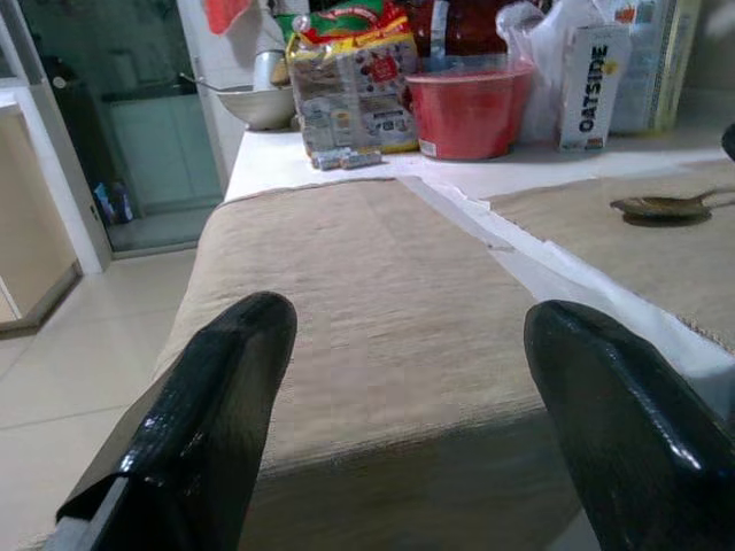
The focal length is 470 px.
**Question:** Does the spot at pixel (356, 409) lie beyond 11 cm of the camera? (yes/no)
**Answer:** yes

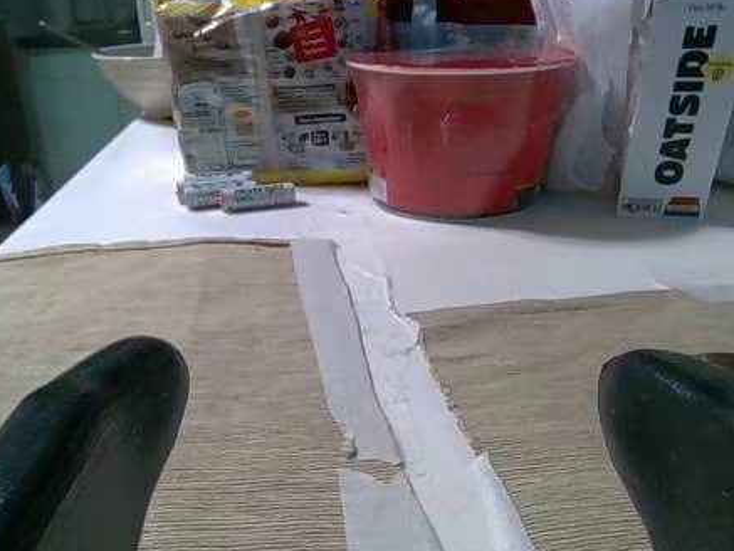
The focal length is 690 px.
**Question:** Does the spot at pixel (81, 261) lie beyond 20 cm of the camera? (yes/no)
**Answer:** yes

